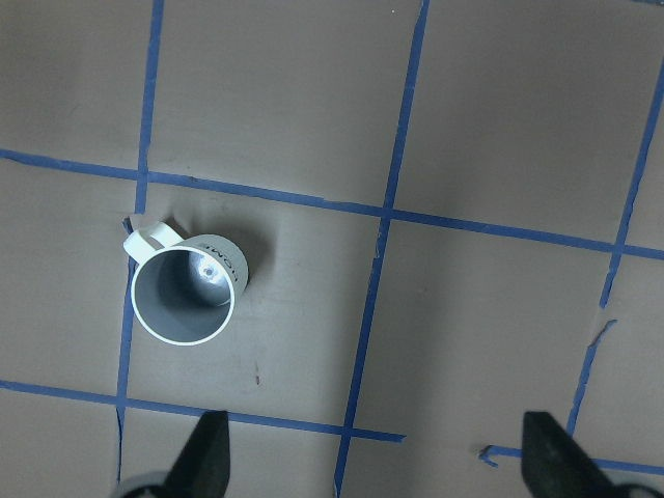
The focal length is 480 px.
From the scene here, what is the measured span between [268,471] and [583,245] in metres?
0.412

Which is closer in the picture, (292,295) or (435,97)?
(435,97)

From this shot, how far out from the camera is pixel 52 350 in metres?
0.497

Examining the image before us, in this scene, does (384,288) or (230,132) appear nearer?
(230,132)

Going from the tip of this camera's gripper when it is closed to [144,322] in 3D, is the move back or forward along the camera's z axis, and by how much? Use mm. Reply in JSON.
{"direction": "forward", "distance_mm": 239}

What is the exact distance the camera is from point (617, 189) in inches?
18.94

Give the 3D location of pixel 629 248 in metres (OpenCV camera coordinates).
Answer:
(0.302, -0.003, 0.492)

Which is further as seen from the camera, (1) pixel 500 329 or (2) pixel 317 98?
(1) pixel 500 329

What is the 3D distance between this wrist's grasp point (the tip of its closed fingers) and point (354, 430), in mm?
386

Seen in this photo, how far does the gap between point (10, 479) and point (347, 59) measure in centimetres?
56.8

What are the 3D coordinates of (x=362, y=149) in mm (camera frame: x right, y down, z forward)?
(27, -98, 468)

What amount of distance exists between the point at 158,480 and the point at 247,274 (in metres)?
0.254

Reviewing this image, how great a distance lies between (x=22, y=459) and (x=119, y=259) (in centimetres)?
25.1

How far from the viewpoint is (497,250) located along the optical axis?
0.490 metres

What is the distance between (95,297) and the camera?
0.489 metres

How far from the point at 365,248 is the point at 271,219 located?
0.325 ft

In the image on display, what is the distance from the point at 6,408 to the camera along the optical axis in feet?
1.663

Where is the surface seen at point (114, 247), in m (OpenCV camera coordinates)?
(-0.220, -0.004, 0.480)

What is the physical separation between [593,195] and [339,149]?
25.9cm

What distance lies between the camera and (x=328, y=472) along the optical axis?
1.737ft

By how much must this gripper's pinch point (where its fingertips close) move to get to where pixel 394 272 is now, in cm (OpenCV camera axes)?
(4.9, -3.6, 33.1)

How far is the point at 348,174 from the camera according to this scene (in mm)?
473

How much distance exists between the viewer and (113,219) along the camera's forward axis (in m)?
0.475

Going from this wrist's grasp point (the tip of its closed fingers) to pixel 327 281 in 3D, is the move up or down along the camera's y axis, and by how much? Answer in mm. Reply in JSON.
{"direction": "up", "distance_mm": 26}

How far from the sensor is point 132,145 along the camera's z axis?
1.517 ft
